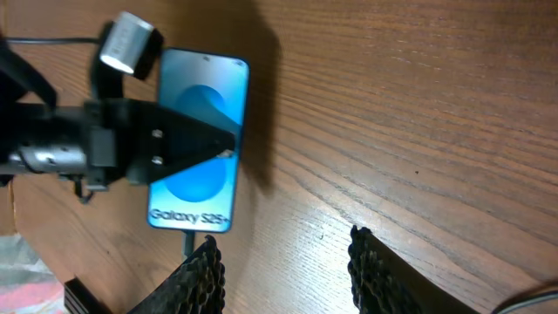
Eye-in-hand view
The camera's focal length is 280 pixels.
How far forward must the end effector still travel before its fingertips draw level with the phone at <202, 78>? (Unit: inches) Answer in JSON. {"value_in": 6.7}
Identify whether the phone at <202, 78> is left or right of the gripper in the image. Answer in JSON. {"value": "left"}
